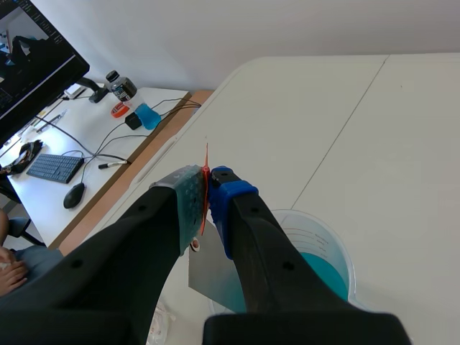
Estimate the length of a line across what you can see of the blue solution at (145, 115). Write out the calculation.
Actual size: about 8.3 cm
Endpoints: (137, 109), (156, 124)
Size in pixels = sqrt((156 - 137)^2 + (124 - 109)^2) = 24 px
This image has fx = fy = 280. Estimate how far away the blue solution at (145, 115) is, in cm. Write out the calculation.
Distance from the camera = focal length * actual size / size in pixels = 280 * 8.3 / 24 = 96.8 cm
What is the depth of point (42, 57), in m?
1.117
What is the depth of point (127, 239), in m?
0.074
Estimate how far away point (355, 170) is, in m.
0.306
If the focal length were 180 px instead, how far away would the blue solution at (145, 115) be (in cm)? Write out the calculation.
Distance from the camera = focal length * actual size / size in pixels = 180 * 8.3 / 24 = 62.3 cm
